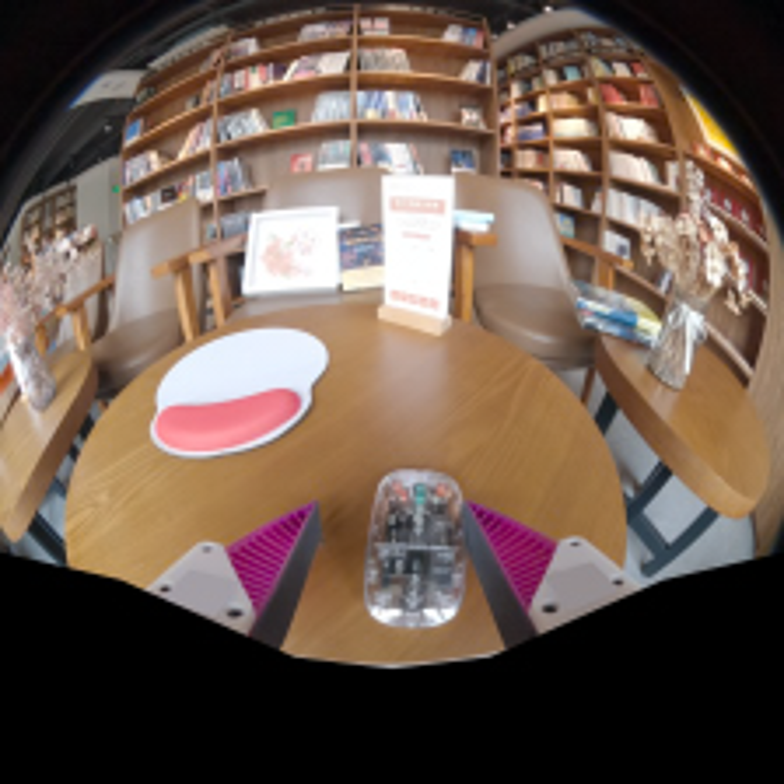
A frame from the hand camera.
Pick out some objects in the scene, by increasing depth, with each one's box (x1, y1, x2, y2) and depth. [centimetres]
white and red mouse pad: [150, 329, 329, 458]; 30.9 cm
white sign with wooden base: [378, 175, 455, 336]; 37.2 cm
stack of books: [574, 280, 662, 346]; 45.8 cm
stack of books: [452, 210, 494, 234]; 65.4 cm
white framed picture: [242, 206, 340, 298]; 85.6 cm
dark book: [340, 224, 385, 290]; 87.1 cm
brown leather chair: [228, 168, 385, 322]; 88.2 cm
brown leather chair: [455, 175, 595, 371]; 88.8 cm
stack of books: [357, 144, 424, 175]; 144.9 cm

